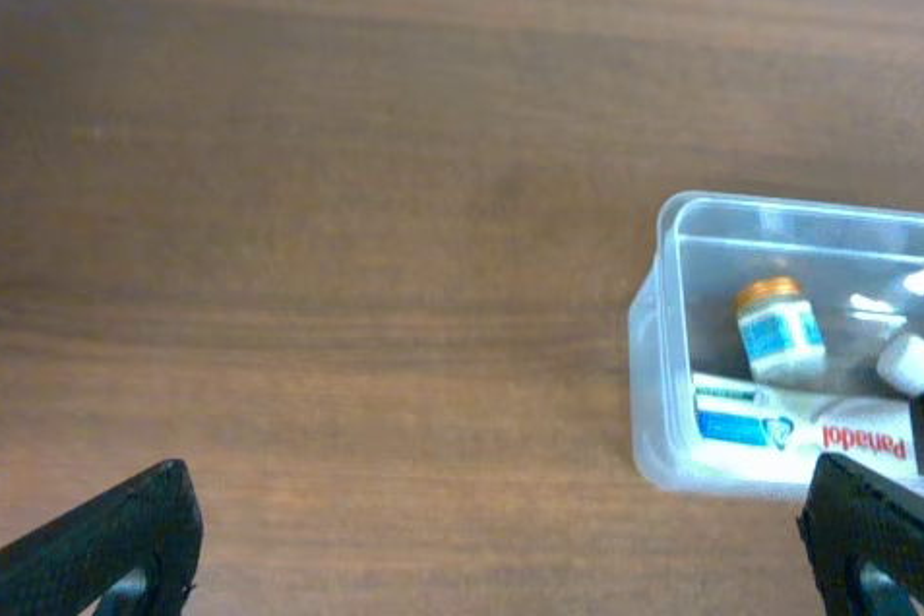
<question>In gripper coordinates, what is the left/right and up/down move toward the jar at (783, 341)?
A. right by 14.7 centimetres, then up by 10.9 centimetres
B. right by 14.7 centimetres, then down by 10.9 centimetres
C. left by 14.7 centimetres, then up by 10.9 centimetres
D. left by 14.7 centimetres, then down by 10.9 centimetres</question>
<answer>B</answer>
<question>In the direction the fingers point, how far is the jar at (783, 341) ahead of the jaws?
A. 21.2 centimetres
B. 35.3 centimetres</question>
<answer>A</answer>
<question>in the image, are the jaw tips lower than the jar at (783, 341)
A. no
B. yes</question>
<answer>B</answer>
